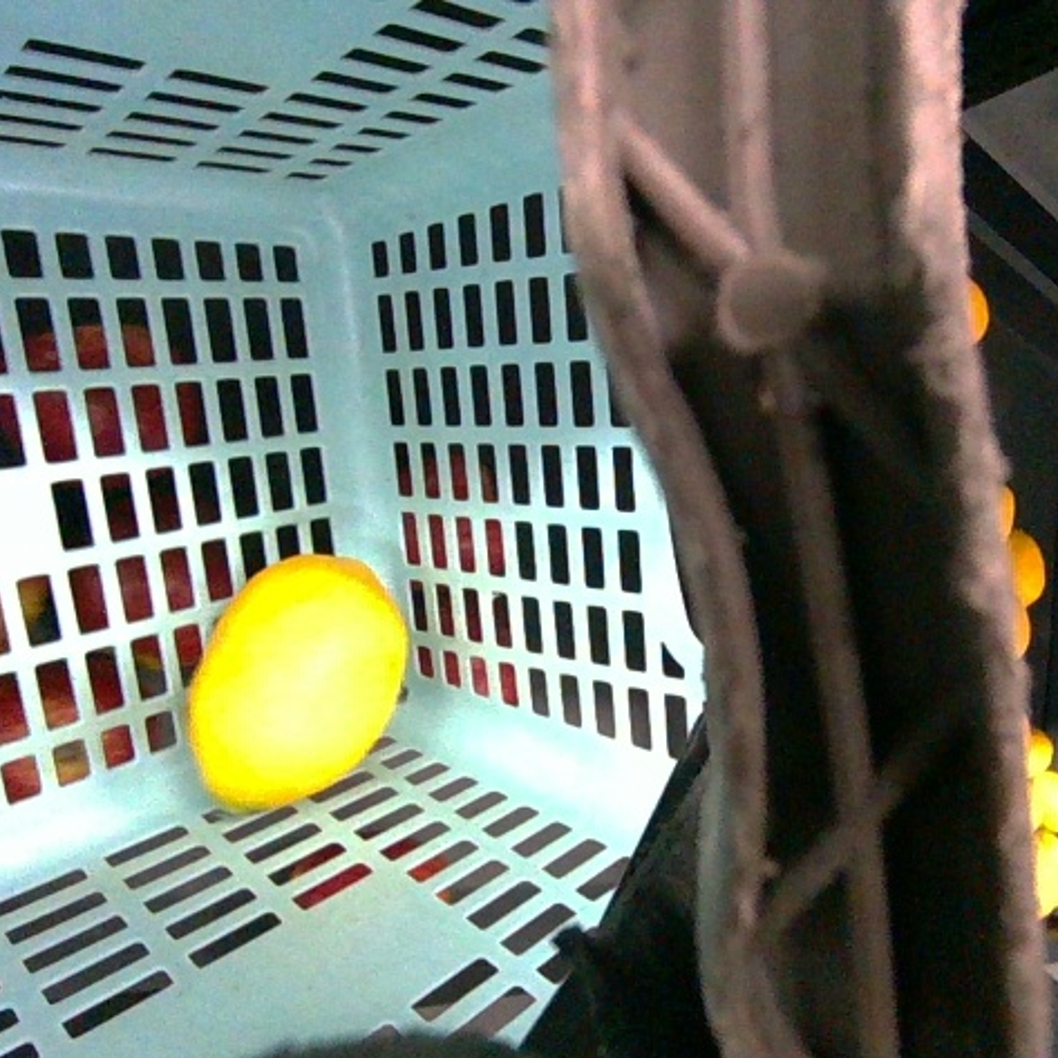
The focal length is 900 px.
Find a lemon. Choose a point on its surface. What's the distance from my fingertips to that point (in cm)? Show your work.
Where the fingertips would meet: at (755, 711), depth ~ 10.2 cm
Lemon: at (298, 681), depth ~ 28.5 cm
Forward = object depth - fingertip depth = 28.5 - 10.2 = 18.3 cm
Right of the fingertips ~ -12.7 cm
Down from the fingertips ~ 2.4 cm
Total distance = sqrt(forward**2 + right**2 + down**2) = sqrt(18.3**2 + (-12.7)**2 + 2.4**2) = 22.4 cm
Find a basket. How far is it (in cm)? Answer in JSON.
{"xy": [83, 180], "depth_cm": 26.1}
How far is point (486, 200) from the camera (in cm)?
28.1
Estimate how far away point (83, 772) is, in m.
0.284
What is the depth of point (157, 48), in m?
0.195
